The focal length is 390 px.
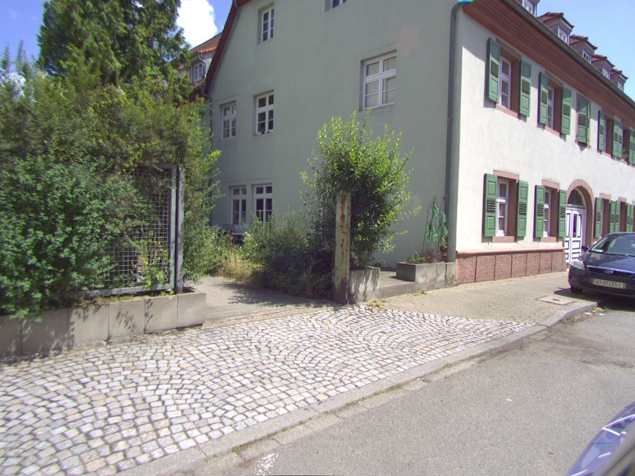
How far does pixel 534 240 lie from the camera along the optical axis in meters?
12.4

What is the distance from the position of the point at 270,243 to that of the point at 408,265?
119 inches

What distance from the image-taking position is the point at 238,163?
15.2 m

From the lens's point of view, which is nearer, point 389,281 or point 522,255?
point 389,281

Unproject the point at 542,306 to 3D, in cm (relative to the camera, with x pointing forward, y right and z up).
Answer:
(750, 415, -122)

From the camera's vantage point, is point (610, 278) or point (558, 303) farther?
point (610, 278)

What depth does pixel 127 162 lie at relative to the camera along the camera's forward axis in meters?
4.50

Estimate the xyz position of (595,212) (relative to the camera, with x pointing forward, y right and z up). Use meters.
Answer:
(16.30, 11.07, 1.00)

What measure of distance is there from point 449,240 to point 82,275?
7953 millimetres

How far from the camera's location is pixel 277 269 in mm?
8064

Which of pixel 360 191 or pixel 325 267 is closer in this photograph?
pixel 360 191

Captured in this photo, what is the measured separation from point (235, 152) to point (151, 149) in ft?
36.3

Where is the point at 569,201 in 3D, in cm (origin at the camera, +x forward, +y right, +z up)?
(1424, 881, 123)

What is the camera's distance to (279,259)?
7.85 m

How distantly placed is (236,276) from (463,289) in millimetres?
5192

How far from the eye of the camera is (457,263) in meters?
9.53

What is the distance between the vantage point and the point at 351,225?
7132mm

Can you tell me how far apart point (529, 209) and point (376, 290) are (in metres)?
7.09

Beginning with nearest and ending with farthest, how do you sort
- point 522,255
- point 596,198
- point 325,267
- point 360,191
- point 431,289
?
point 360,191 < point 325,267 < point 431,289 < point 522,255 < point 596,198

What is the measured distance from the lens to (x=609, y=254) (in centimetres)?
902

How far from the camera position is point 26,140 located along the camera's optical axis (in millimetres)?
3647

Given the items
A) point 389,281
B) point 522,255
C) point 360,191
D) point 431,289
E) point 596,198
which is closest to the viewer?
point 360,191

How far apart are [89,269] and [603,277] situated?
381 inches
